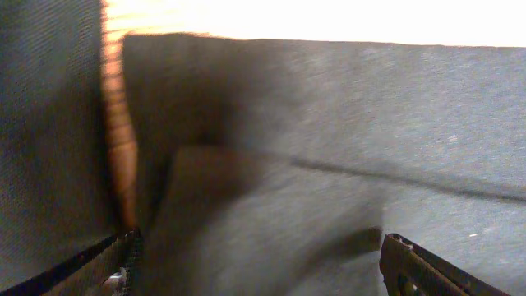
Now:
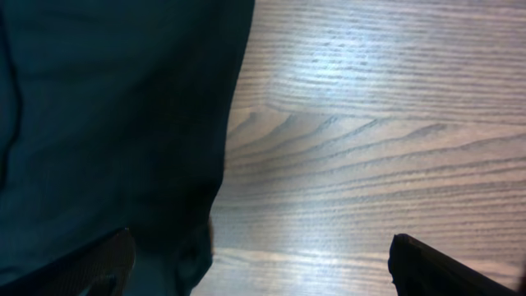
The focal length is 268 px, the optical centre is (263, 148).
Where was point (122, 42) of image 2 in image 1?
out of view
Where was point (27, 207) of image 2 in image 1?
out of view
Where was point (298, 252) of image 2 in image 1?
out of view
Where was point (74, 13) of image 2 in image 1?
out of view
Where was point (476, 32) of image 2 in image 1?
out of view
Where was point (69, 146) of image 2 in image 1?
out of view
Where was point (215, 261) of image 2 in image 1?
out of view
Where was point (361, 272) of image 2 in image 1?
out of view
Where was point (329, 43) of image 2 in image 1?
out of view
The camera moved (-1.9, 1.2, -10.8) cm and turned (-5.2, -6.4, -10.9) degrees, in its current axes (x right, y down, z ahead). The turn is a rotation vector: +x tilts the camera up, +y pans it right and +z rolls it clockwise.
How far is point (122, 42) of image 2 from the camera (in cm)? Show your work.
Match in image 1: out of view, so can't triangulate
Estimated depth ≈ 18.2 cm
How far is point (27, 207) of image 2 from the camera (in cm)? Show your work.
Match in image 1: out of view, so can't triangulate
Estimated depth ≈ 20.1 cm
